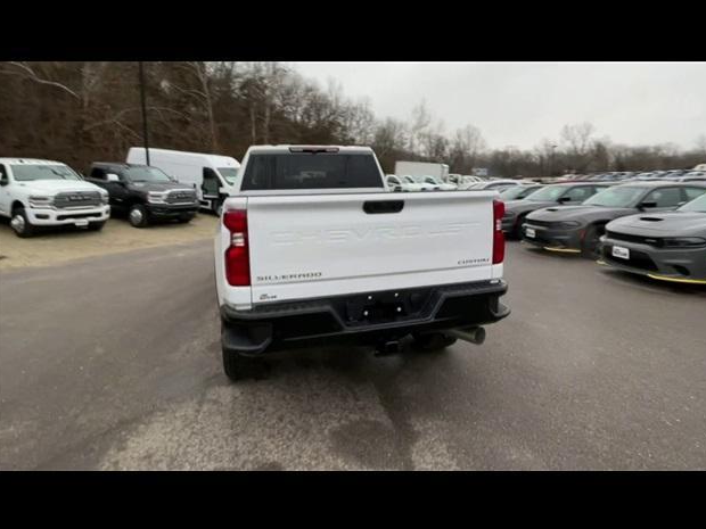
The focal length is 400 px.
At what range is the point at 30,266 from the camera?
8092mm

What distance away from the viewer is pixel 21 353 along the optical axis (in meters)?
4.06

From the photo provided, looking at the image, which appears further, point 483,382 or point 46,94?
point 46,94

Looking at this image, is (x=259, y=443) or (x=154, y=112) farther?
(x=154, y=112)

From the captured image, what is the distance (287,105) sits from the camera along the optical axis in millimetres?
42061

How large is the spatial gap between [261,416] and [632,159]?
83.4 m

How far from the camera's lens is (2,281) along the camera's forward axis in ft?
22.8

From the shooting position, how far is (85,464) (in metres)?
2.41

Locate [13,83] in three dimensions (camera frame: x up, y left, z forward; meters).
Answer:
(9.33, 17.50, 20.73)

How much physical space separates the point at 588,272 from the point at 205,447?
7.12 m

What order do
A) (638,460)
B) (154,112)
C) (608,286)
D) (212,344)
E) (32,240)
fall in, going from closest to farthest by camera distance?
(638,460)
(212,344)
(608,286)
(32,240)
(154,112)

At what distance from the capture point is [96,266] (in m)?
8.14

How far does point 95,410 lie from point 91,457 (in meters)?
0.66

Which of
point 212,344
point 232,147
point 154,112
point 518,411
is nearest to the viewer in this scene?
point 518,411

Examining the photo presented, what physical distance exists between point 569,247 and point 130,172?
531 inches

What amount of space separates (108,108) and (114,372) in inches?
1126

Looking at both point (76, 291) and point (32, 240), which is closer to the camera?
point (76, 291)

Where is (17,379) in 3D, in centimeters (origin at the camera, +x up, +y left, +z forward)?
(-101, 294, 352)

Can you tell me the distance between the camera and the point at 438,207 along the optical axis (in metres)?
2.79

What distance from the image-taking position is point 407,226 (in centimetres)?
271

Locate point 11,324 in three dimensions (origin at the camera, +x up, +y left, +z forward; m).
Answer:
(-0.73, 4.14, 4.87)

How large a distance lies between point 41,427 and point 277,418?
163 centimetres

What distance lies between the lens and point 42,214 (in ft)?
33.0
